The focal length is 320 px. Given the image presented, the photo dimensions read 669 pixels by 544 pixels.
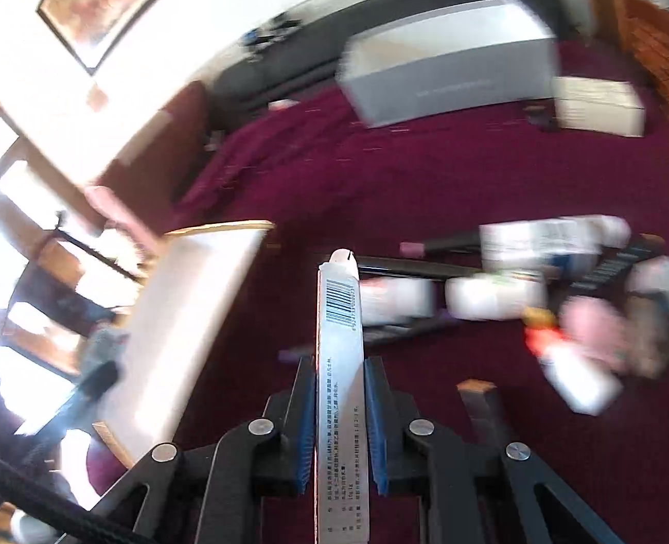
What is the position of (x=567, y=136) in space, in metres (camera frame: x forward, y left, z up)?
(0.267, -0.267, 0.161)

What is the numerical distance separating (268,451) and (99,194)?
153.9 centimetres

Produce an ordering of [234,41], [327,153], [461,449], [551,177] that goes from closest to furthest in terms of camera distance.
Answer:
[461,449], [551,177], [327,153], [234,41]

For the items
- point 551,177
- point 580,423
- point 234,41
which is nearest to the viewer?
point 580,423

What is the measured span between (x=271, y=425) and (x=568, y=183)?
320mm

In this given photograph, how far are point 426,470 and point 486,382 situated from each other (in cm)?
15.5

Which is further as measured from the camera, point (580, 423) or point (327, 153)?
point (327, 153)

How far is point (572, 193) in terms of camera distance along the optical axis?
231 millimetres

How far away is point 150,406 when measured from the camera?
330 millimetres

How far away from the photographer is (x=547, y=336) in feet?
0.554

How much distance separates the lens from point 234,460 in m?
0.059

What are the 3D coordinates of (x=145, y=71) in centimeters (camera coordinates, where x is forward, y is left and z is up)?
(151.0, 125.1, 134.6)

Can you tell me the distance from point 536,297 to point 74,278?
3427 mm

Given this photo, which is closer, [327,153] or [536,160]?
[536,160]

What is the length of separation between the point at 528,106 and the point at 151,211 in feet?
4.944

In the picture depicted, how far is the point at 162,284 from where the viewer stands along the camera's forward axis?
460 millimetres

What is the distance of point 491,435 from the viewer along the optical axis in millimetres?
150

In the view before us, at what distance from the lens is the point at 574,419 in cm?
14.3

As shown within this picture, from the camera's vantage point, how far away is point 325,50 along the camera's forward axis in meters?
1.189

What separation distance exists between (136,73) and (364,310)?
233.1cm

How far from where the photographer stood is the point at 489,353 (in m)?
0.200

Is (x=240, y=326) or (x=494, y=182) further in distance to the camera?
(x=240, y=326)

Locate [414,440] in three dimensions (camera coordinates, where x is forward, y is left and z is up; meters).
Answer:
(0.068, -0.020, -0.041)
